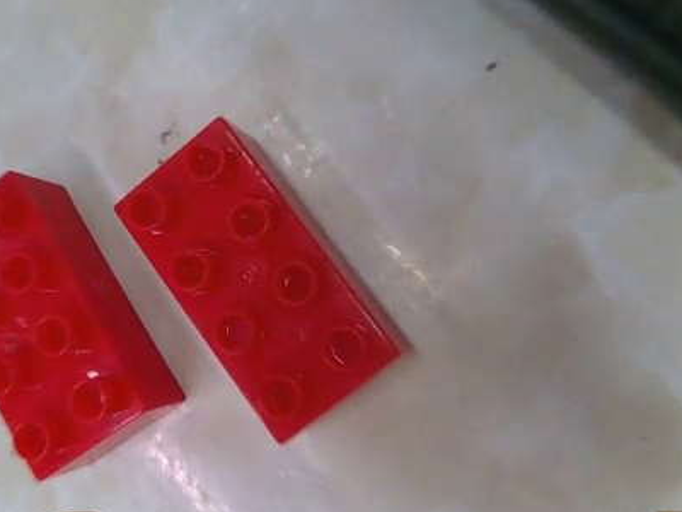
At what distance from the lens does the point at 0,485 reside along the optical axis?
17.0 cm

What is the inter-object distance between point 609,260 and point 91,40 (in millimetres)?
137

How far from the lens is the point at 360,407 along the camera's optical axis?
0.151 meters

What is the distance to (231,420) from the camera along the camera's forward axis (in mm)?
158

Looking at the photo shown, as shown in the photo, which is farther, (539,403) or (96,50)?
(96,50)

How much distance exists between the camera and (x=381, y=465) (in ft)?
0.489

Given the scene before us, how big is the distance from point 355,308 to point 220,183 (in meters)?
0.039

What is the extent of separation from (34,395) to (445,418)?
9.0 centimetres

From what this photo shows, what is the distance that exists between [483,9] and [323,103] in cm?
4.2

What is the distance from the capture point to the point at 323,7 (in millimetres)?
162

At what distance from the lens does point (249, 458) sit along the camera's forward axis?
6.15 inches

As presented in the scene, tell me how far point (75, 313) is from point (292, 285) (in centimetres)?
5.0

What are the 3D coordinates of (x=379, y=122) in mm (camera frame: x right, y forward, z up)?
(9, 157, 31)

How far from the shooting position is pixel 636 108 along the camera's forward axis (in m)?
0.144

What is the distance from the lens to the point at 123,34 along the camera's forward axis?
0.570 ft

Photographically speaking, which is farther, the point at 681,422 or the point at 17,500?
the point at 17,500

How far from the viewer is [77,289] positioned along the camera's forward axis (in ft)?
0.491

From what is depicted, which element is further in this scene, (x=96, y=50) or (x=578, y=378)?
(x=96, y=50)

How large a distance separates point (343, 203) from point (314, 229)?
15mm

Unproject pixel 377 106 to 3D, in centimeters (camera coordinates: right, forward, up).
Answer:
(0.9, 15.7, 3.4)

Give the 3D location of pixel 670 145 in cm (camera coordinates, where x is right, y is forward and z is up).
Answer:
(7.1, 14.2, 2.4)
